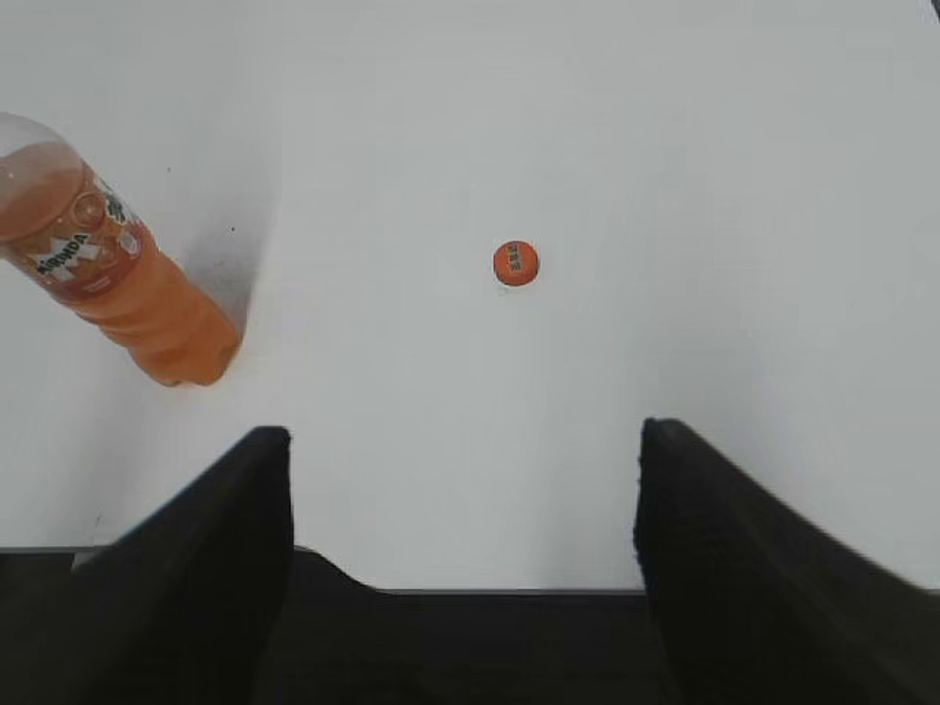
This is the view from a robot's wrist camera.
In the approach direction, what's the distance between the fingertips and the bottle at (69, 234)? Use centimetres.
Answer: 23.9 cm
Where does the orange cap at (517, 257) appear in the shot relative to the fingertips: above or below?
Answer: Above
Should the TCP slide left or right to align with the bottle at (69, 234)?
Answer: Left
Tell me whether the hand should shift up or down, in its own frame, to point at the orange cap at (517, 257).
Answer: Down
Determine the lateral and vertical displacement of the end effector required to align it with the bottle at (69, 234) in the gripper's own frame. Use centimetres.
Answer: Left by 18.5 cm / down by 3.0 cm
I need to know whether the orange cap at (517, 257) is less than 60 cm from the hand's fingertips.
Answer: Yes
